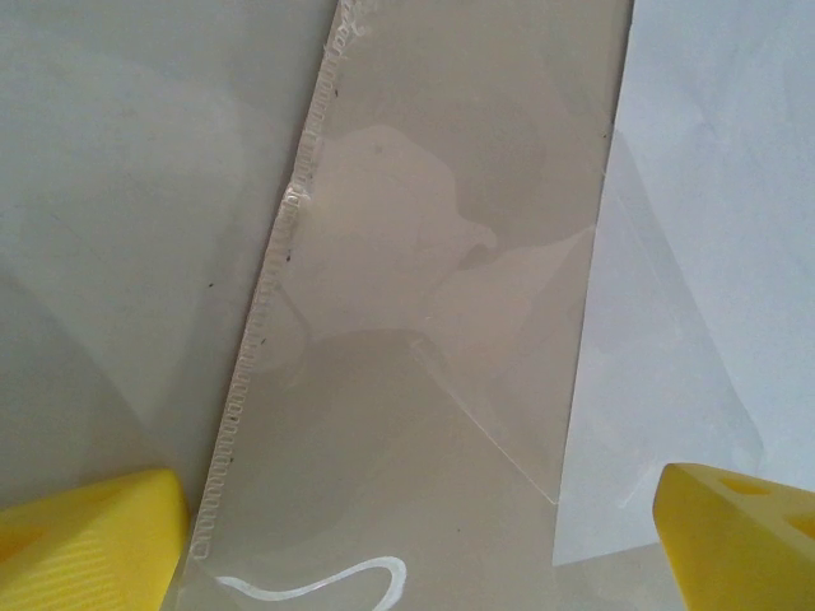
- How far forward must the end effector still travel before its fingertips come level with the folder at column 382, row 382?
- 20 mm
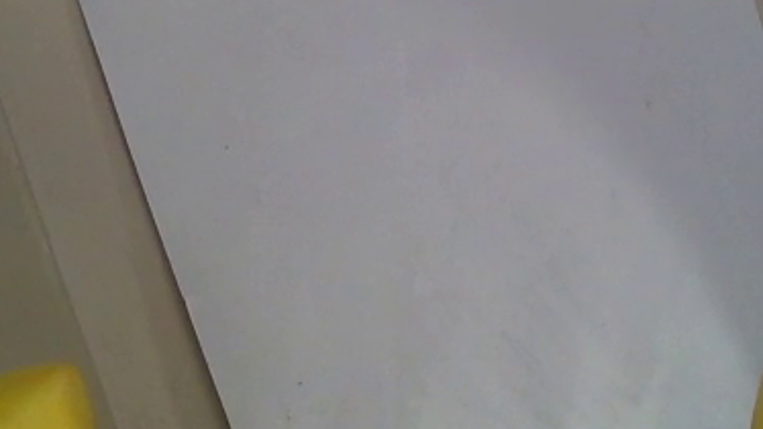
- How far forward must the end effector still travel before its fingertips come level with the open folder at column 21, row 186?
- 41 mm
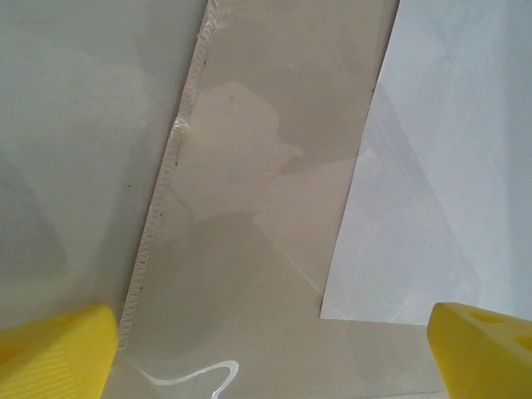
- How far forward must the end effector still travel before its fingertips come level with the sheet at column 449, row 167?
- 84 mm
